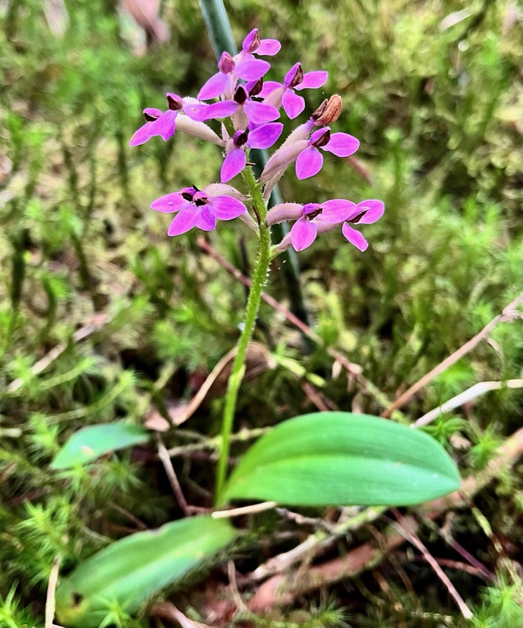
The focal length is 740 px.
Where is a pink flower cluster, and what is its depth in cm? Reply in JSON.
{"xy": [258, 132], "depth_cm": 17.6}
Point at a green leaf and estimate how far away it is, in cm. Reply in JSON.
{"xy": [342, 464], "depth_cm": 21.6}
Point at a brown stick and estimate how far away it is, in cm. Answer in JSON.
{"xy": [431, 561], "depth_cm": 23.7}
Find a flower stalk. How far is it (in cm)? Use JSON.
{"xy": [245, 331], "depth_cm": 22.3}
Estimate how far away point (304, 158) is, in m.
0.19
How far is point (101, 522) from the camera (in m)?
0.26
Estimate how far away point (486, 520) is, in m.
0.24
